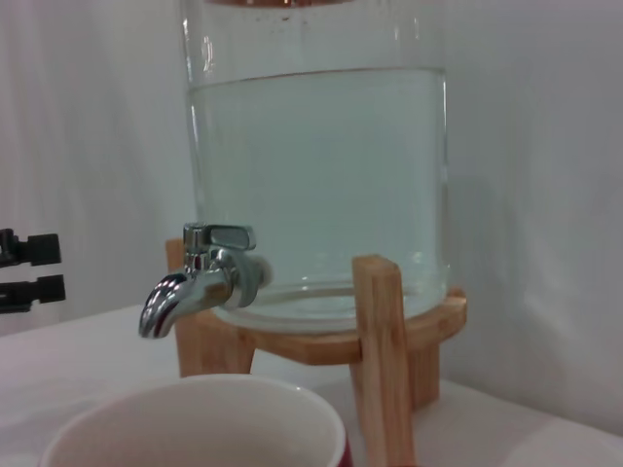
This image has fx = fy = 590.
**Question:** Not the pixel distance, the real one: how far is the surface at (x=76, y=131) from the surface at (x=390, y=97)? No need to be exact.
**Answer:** Approximately 853 mm.

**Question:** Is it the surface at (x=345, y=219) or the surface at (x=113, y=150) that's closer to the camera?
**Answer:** The surface at (x=345, y=219).

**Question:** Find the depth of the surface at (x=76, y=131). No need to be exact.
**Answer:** Approximately 1012 mm.

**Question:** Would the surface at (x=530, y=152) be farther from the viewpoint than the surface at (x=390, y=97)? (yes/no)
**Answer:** Yes.

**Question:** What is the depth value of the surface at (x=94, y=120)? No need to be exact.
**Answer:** Approximately 946 mm.

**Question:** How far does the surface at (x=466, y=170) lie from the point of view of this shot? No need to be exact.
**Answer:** Approximately 447 mm.

